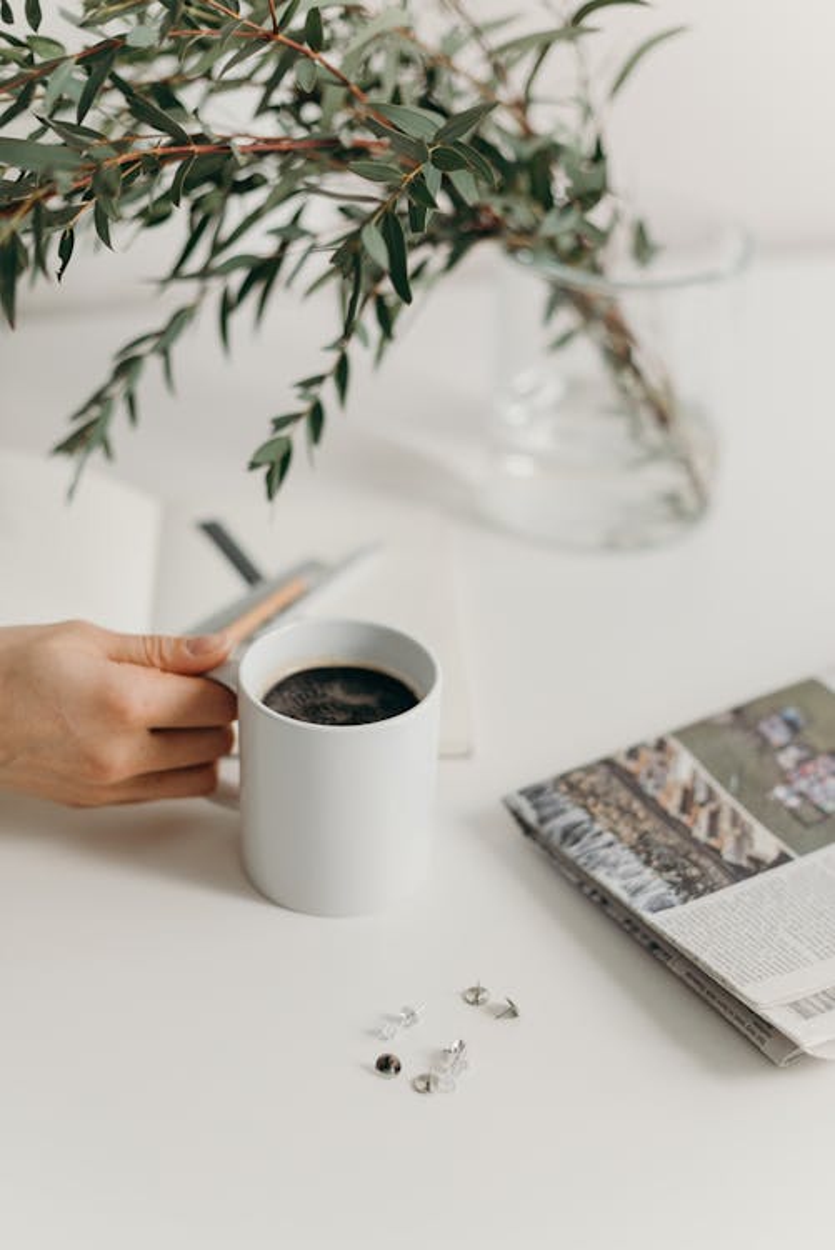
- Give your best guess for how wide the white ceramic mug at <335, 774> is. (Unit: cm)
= 8.0
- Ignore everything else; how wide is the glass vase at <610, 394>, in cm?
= 12.1
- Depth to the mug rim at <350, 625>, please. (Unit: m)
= 1.073
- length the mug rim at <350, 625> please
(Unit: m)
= 0.083
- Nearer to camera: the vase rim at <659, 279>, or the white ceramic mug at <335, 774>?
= white ceramic mug
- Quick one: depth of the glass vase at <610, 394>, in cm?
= 134.3
